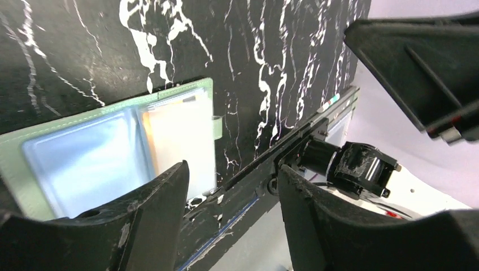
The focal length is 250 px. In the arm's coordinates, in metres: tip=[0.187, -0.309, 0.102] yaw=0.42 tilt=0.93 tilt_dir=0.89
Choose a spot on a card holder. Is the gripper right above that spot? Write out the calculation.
Card holder: at (77, 159)
Where the gripper would land: (155, 128)
Gap right in the image: about -0.057 m
Gap up in the image: about -0.002 m
Image right, in the arm's axes = (cos(yaw), sin(yaw)) = (cos(0.42), sin(0.42)) = (0.913, 0.408)
Image up, in the arm's axes = (-sin(yaw), cos(yaw)) = (-0.408, 0.913)
Move = gap right * image right + gap up * image up = -0.057 * (0.913, 0.408) + (-0.002) * (-0.408, 0.913) = (-0.051, -0.025) m
Target = tip + move = (0.187, -0.309) + (-0.051, -0.025) = (0.136, -0.334) m
Length of the move = sqrt((-0.051)^2 + (-0.025)^2) = 0.057 m
Lined up (within 0.02 m)? 0.057 >= 0.02, so no
